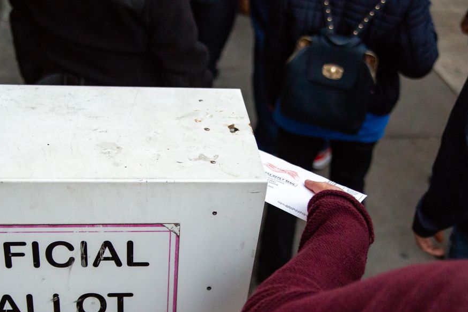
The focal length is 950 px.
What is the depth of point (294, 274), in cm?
144.8
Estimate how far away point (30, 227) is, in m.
1.495
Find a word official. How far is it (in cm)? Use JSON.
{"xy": [35, 254], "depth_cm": 152.6}
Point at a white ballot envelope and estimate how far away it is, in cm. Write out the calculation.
Pixel: (292, 186)
Edges: (266, 176), (360, 202)
Apparent size = sqrt((360 - 266)^2 + (202 - 176)^2) = 98 px
Real size: about 17.0 cm
Distance from the camera = focal length * real size / apparent size = 950 * 17.0 / 98 = 164.8 cm
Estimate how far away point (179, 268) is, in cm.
158.9
